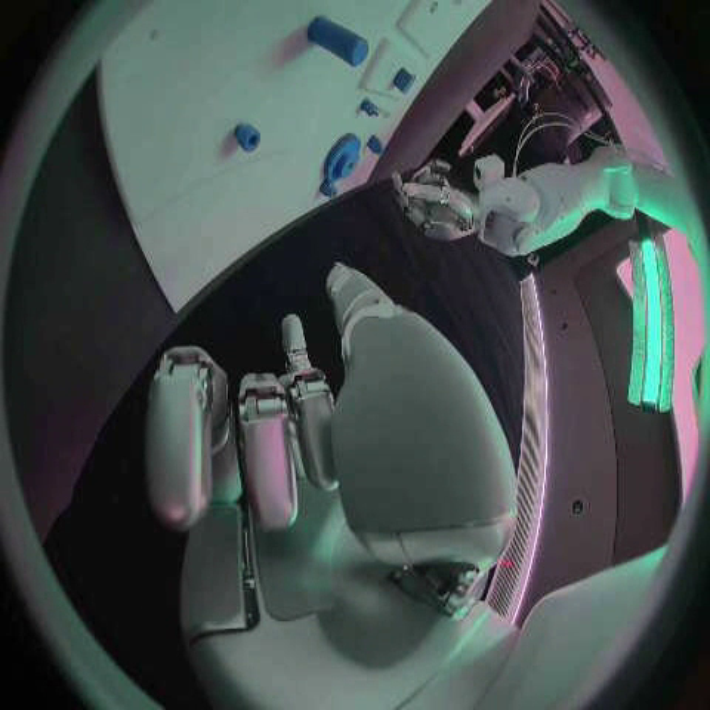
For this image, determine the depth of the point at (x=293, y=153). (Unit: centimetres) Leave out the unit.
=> 15
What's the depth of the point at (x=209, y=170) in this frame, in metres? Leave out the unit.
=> 0.09
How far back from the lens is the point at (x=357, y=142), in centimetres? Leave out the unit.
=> 20
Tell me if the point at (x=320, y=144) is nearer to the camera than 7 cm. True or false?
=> False
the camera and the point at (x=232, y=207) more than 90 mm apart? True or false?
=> True
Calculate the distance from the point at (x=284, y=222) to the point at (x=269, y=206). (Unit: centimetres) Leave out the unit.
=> 5
